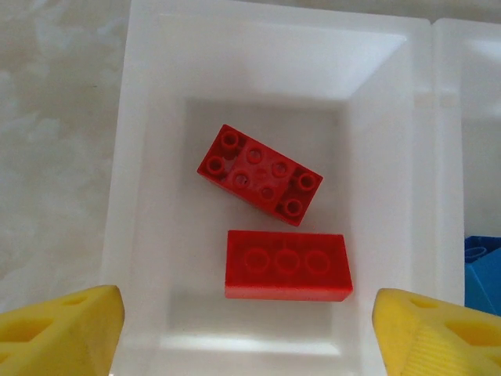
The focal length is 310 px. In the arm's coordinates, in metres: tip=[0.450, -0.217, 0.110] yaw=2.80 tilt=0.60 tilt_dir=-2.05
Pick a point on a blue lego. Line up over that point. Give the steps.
Blue lego: at (482, 250)
Where the gripper would land: (235, 275)
Error right in the picture ≈ 0.140 m
Error up in the picture ≈ 0.013 m
Picture right, in the arm's axes = (cos(yaw), sin(yaw)) = (cos(2.80), sin(2.80)) = (-0.942, 0.335)
Picture up, in the arm's axes = (-sin(yaw), cos(yaw)) = (-0.335, -0.942)
Move = error right · picture right + error up · picture up = 0.140 · (-0.942, 0.335) + 0.013 · (-0.335, -0.942) = (-0.136, 0.035) m
New position = tip + move = (0.450, -0.217) + (-0.136, 0.035) = (0.314, -0.182) m
Length of the move = √((-0.136)² + 0.035²) = 0.140 m
Lined up before moving (within 0.02 m)? 0.140 ≥ 0.02, so no
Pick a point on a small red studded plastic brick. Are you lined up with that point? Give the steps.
Small red studded plastic brick: at (270, 265)
Where the gripper would land: (235, 275)
Error right in the picture ≈ 0.017 m
Error up in the picture ≈ 0.005 m
Picture right, in the arm's axes = (cos(yaw), sin(yaw)) = (cos(2.80), sin(2.80)) = (-0.942, 0.335)
Picture up, in the arm's axes = (-sin(yaw), cos(yaw)) = (-0.335, -0.942)
Move = error right · picture right + error up · picture up = 0.017 · (-0.942, 0.335) + 0.005 · (-0.335, -0.942) = (-0.018, 0.001) m
New position = tip + move = (0.450, -0.217) + (-0.018, 0.001) = (0.432, -0.216) m
Length of the move = √((-0.018)² + 0.001²) = 0.018 m
Lined up (within 0.02 m)? 0.018 < 0.02, so yes
